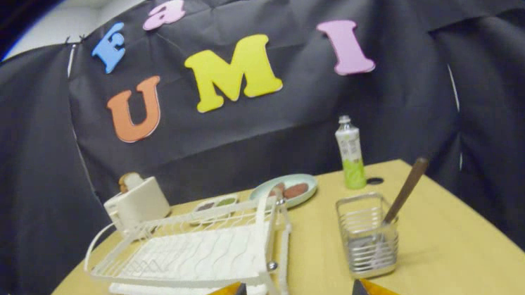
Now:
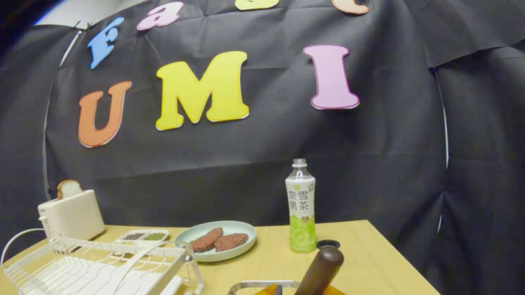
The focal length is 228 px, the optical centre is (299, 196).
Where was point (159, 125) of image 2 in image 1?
[201, 108]
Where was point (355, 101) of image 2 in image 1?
[371, 65]
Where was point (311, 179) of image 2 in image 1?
[356, 129]
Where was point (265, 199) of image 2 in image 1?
[312, 155]
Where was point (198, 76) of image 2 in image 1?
[227, 60]
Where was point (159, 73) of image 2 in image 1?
[187, 63]
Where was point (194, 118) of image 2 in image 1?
[233, 97]
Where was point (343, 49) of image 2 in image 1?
[351, 23]
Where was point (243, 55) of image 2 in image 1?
[264, 37]
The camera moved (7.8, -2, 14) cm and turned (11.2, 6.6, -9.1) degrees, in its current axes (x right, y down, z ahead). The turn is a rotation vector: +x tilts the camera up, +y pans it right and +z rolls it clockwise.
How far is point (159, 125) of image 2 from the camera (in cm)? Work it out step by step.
In image 1: (201, 108)
Lens distortion: too large to triangulate
Depth by eye ~ 67.1 cm
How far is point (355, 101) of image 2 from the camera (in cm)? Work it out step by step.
In image 1: (371, 65)
Lens distortion: too large to triangulate
Depth by eye ~ 69.4 cm
